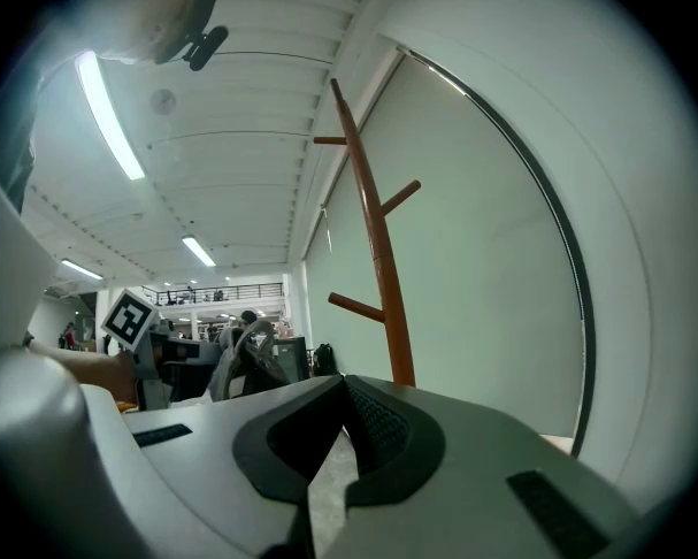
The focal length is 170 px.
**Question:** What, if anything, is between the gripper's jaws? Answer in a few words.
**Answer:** Nothing, they look empty.

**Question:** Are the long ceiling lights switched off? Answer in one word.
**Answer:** No

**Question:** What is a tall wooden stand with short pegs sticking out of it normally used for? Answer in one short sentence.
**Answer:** It is normally used for hanging coats, hats and bags.

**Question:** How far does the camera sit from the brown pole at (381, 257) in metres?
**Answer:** 0.28 meters

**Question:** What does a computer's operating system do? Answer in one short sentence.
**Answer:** It manages the computer's hardware and lets other programs run.

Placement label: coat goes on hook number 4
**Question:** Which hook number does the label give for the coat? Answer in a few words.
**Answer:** Hook number 4

